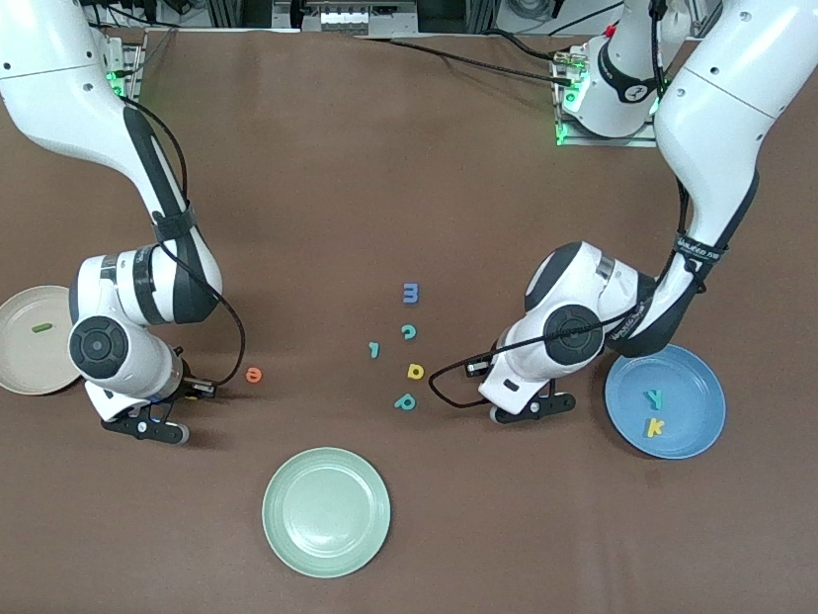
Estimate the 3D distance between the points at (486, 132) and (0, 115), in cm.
96.2
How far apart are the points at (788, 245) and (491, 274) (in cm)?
55.5
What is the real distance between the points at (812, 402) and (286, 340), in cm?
89.8
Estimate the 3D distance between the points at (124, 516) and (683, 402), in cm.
93.9
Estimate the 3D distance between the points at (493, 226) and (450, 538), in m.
0.569
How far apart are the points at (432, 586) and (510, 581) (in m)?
0.121
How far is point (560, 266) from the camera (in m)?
0.786
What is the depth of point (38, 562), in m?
1.007
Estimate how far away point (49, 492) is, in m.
1.043
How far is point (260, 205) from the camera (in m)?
1.214
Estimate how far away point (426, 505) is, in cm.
103.4
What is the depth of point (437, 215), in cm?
120.6
